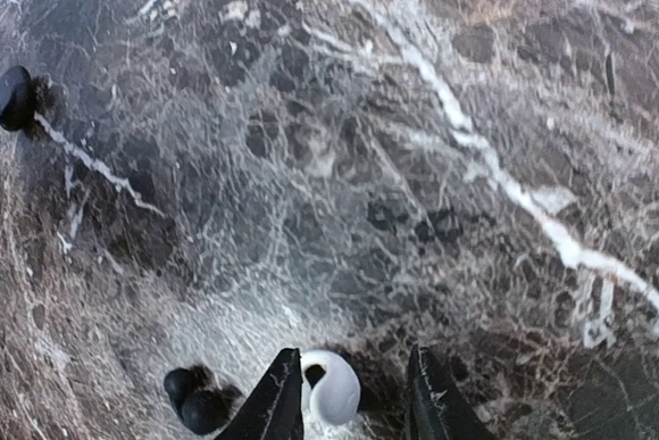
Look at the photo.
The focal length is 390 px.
**how much do i slide the jaws over and up or down so they're lined up on the black earbud at column 18, row 101
Answer in cm. Number only. Positive means right and up.**
(-23.6, 4.2)

**how much do i slide the jaws over and up or down so they're lined up on the white earbud at column 332, row 399
Answer in cm. Number only. Use signs: + is right and up.**
(-0.6, -1.6)

**In the approach direction, what's the distance between the fingertips and the black earbud at column 18, row 101, in cm? Number only.**
13.9

